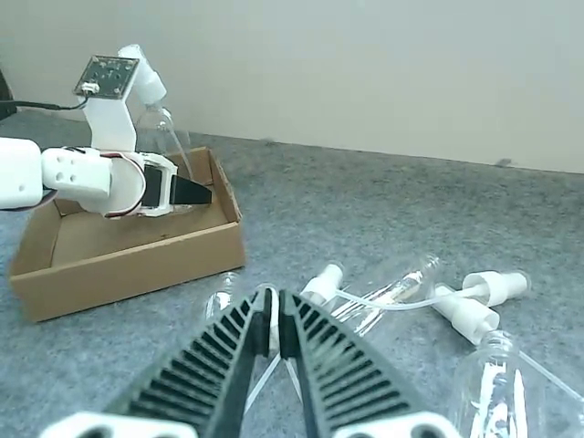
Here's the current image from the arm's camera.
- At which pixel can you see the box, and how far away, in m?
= (129, 260), 0.284 m
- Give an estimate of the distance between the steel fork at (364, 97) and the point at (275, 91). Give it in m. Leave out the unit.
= No steel fork in this image
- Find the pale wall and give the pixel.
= (383, 74)
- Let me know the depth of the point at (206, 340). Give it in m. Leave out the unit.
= 0.105
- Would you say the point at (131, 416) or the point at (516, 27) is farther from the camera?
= point at (516, 27)
